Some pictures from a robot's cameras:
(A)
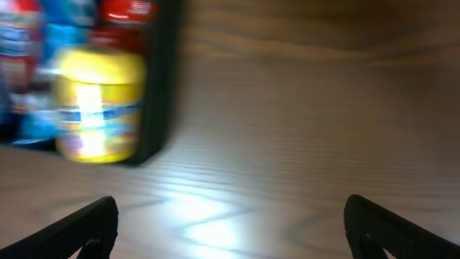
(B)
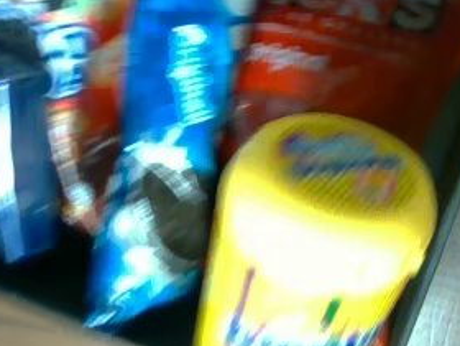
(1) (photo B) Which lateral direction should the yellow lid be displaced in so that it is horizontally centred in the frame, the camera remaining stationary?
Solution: left
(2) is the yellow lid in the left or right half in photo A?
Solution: left
